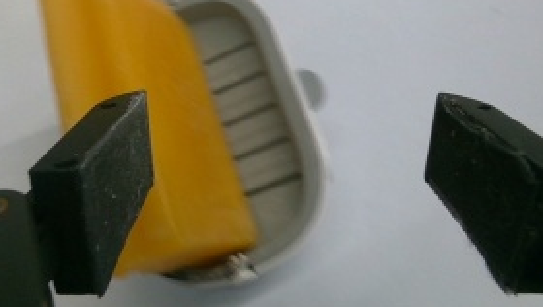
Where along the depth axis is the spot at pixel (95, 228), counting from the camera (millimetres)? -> Approximately 76 millimetres
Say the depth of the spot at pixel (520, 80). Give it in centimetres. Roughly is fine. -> Approximately 27 centimetres
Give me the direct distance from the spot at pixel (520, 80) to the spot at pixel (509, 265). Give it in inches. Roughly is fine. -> Approximately 9 inches
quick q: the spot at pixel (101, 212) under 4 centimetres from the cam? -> No
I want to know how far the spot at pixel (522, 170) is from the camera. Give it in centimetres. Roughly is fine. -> Approximately 8 centimetres
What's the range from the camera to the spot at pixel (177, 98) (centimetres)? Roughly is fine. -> Approximately 16 centimetres
